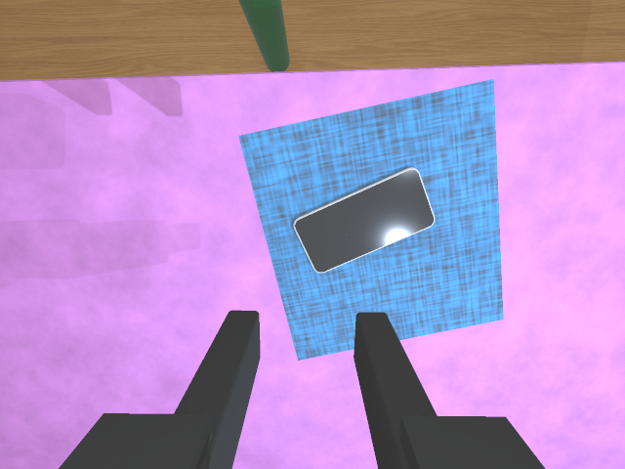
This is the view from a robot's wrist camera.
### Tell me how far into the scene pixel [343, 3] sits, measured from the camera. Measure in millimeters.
I'd estimate 1027 millimeters.

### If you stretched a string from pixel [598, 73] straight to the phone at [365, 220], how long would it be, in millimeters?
Around 296 millimeters, point to point.

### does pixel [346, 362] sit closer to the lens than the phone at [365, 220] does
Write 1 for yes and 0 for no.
0

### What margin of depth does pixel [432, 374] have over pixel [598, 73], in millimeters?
Around 99 millimeters deeper.

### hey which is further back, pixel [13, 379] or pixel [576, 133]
Pixel [13, 379] is deeper.

